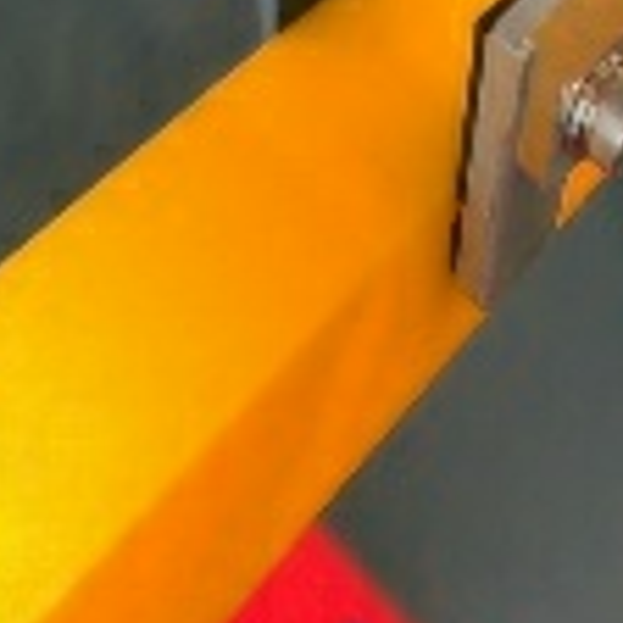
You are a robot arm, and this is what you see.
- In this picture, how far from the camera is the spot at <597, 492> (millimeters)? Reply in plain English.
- The camera is separated from the spot at <597, 492> by 450 millimeters.
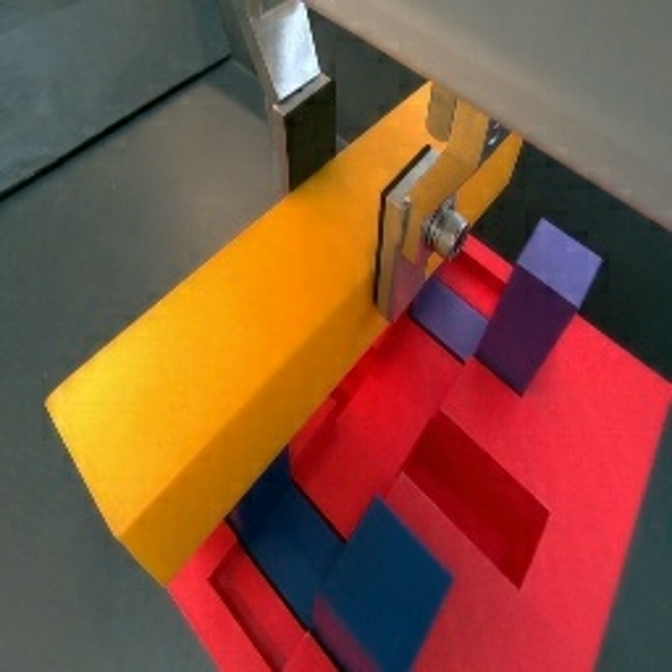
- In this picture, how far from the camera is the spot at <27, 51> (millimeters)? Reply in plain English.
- The camera is separated from the spot at <27, 51> by 338 millimeters.
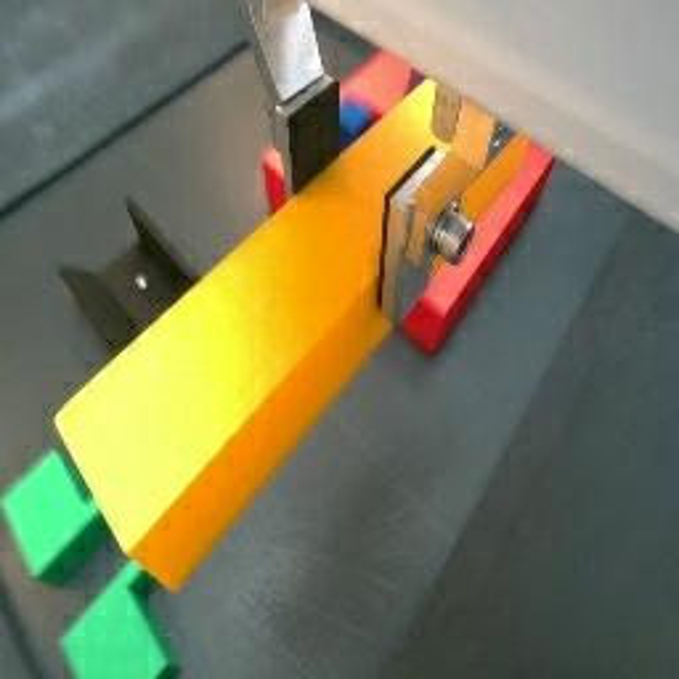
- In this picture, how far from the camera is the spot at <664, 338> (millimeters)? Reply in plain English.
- The camera is separated from the spot at <664, 338> by 325 millimeters.
